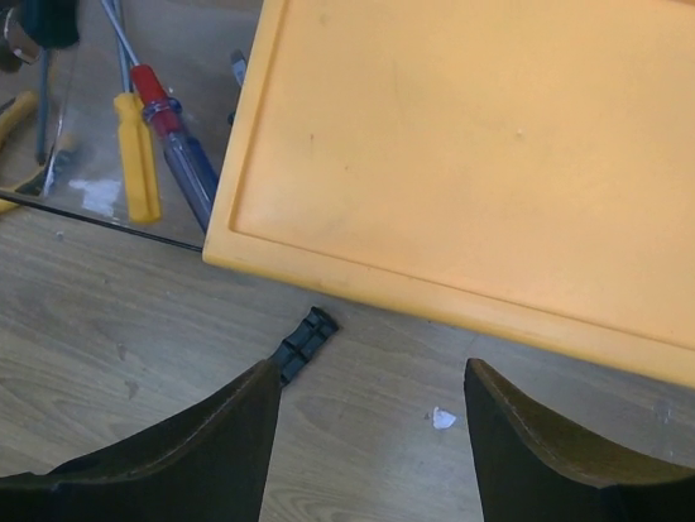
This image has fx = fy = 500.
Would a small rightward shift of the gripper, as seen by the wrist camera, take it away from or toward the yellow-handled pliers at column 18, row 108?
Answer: away from
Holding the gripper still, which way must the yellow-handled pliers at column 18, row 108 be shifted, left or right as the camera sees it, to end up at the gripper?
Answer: right
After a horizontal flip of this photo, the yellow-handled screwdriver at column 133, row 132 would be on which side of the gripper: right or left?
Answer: right
